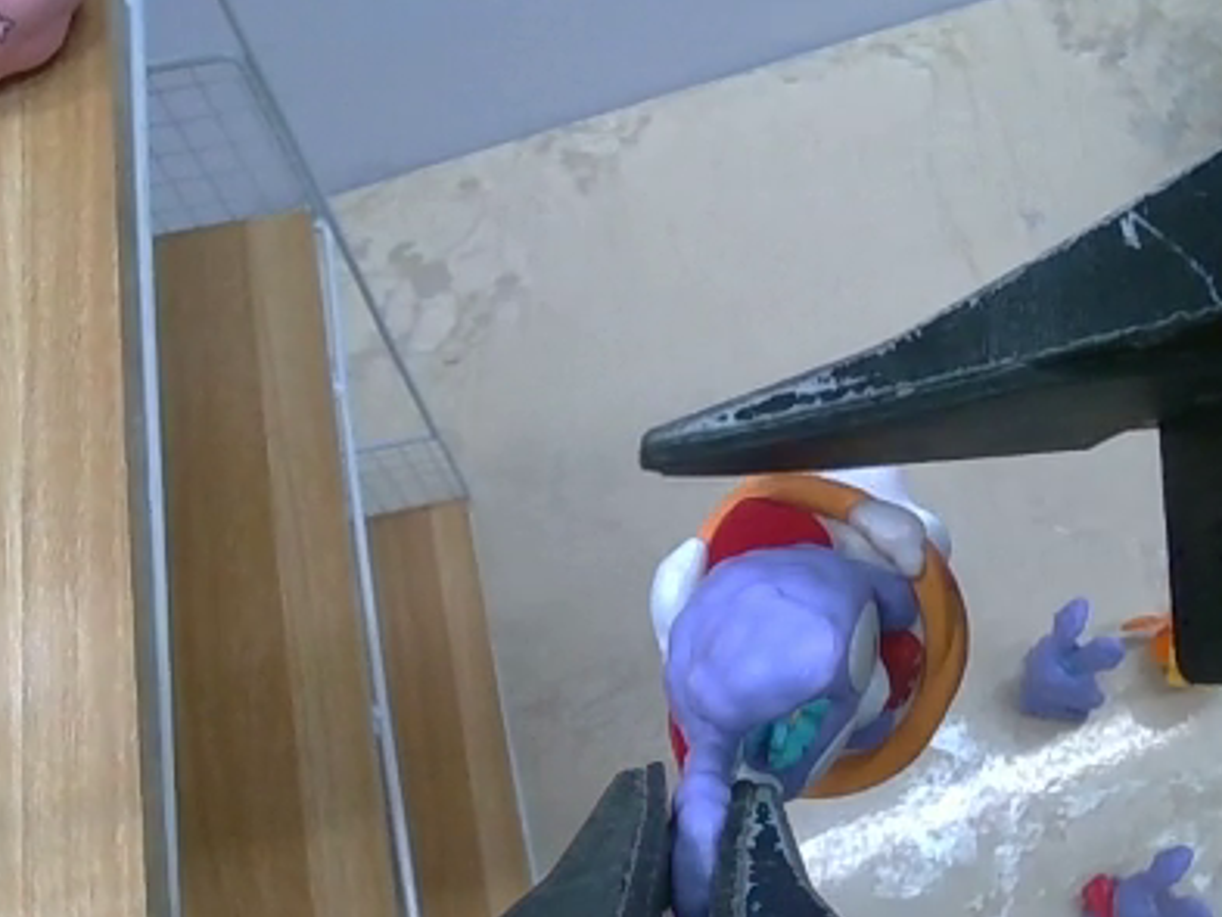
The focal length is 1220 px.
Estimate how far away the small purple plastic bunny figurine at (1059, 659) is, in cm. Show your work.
Physical span ~ 4.1 cm
Endpoints: (1036, 642), (1102, 689)
Span in the image = sqrt((1102 - 1036)**2 + (689 - 642)**2) = 81 px
Depth = focal length * physical span / span in the image = 1220 * 4.1 / 81 = 61.8 cm
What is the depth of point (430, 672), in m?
0.629
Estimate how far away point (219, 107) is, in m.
0.394
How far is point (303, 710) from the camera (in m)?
0.374
